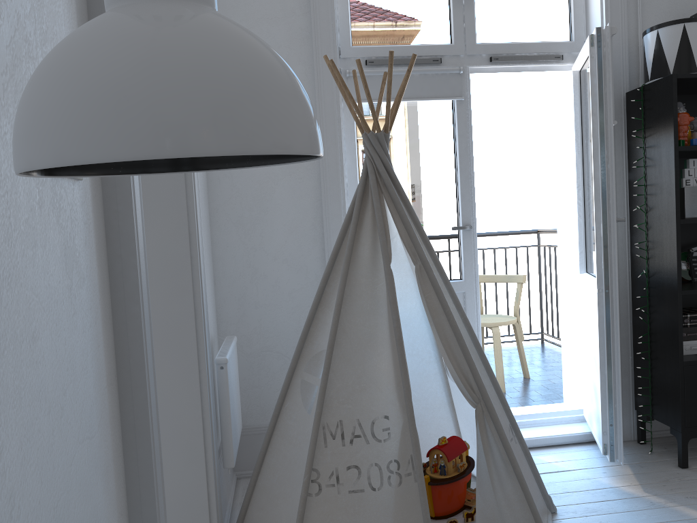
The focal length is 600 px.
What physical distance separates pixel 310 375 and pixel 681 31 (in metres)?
2.11

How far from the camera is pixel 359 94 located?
2205 millimetres

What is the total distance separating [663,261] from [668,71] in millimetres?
817

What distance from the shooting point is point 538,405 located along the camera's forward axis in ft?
11.2

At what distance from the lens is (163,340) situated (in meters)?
1.91

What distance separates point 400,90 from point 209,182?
1.04m

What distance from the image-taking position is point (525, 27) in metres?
2.97

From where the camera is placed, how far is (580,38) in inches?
117

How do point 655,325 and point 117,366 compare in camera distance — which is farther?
point 655,325

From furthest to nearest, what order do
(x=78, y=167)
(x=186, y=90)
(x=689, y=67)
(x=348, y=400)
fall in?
(x=689, y=67) → (x=348, y=400) → (x=78, y=167) → (x=186, y=90)

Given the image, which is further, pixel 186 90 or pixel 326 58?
pixel 326 58

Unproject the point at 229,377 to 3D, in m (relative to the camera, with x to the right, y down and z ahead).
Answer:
(-0.42, 0.39, 2.14)

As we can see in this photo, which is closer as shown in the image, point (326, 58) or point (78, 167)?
point (78, 167)

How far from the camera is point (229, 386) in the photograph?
2115mm

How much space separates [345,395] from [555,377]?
2613mm

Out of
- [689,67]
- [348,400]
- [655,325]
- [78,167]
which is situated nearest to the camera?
[78,167]

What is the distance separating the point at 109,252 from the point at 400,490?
1156mm

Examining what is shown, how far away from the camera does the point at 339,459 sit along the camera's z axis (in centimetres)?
187

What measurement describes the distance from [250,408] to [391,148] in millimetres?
1399

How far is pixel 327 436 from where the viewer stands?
1.89m

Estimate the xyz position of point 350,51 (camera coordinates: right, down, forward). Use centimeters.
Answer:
(1, -102, 286)

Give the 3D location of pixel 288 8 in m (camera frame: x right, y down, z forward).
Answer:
(-0.27, -1.15, 2.70)

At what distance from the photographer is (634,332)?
9.50 feet
